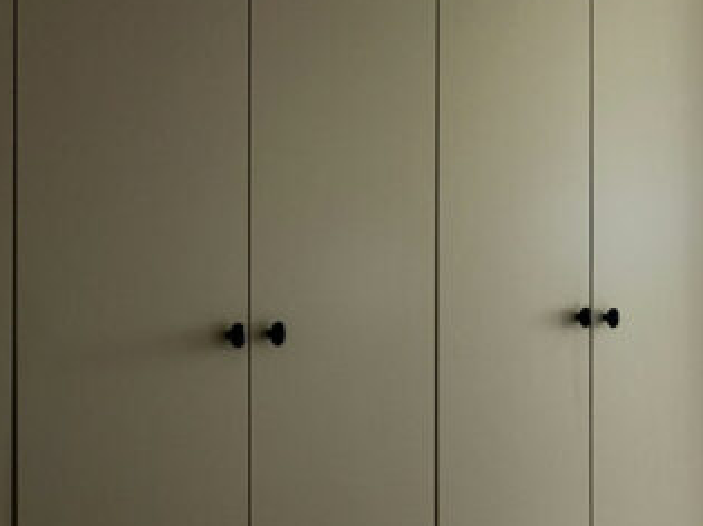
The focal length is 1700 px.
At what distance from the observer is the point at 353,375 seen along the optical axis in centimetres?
326

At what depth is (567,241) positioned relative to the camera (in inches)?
144

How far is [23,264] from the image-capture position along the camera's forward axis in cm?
279

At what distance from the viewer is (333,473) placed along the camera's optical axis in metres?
3.22

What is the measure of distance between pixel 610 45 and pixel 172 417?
140 cm

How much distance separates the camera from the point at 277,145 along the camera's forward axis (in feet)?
10.3

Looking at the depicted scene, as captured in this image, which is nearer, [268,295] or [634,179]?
[268,295]

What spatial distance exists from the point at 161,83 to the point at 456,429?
0.97 metres

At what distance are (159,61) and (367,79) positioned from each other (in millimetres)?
479

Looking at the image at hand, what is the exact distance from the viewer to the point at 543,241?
3.61m

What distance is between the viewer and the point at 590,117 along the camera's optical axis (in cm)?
370

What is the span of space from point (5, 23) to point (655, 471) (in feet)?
6.08

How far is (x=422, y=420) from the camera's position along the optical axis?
338 centimetres

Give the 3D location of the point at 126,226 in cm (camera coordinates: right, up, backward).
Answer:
(-38, 6, -291)

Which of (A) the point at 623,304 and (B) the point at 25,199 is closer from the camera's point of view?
(B) the point at 25,199

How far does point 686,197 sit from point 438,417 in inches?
36.1

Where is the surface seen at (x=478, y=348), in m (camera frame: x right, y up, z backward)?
(0.26, -0.18, -3.48)

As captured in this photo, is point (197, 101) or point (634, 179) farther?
point (634, 179)

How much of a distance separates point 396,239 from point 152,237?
0.57 metres

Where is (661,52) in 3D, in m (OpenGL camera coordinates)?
(0.71, 0.48, -3.86)

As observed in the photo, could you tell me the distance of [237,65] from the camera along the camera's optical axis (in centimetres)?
307
